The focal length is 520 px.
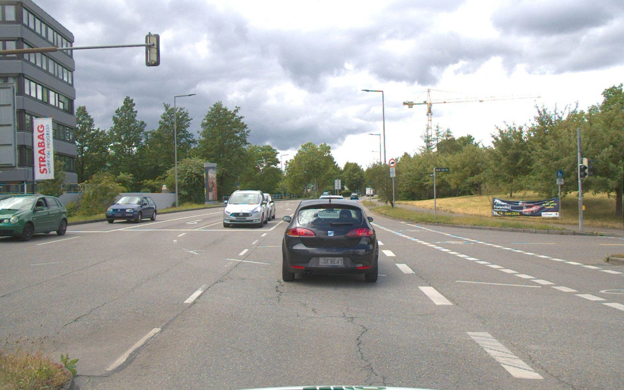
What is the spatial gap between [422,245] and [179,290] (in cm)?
966

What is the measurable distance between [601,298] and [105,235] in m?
17.7

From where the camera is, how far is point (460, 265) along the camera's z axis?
11.7m

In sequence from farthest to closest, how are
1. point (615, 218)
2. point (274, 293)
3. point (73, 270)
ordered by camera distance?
point (615, 218), point (73, 270), point (274, 293)

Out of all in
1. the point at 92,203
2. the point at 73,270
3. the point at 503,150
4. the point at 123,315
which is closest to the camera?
the point at 123,315

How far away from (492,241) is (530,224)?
294 inches

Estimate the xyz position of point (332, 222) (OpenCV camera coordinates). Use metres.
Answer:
(0.27, 0.51, 9.22)

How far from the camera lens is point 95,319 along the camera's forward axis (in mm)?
6673

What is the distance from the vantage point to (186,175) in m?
63.9

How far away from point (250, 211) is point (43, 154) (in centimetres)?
2039

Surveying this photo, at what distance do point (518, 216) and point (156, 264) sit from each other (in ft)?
78.0

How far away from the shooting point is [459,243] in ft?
57.0

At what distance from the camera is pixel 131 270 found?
11.1 metres

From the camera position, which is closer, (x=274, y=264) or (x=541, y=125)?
(x=274, y=264)

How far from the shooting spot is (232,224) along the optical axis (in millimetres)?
24122

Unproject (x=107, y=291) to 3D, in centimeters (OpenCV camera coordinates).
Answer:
(-350, 157, 873)

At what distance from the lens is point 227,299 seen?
25.7 ft

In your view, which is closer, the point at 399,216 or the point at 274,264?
the point at 274,264

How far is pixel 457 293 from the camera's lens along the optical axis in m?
8.38

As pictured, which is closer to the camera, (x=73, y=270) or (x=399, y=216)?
(x=73, y=270)

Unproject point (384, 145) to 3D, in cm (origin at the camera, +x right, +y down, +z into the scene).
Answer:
(603, -394, 4703)

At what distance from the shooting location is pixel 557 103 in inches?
1409

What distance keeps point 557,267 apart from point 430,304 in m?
5.32
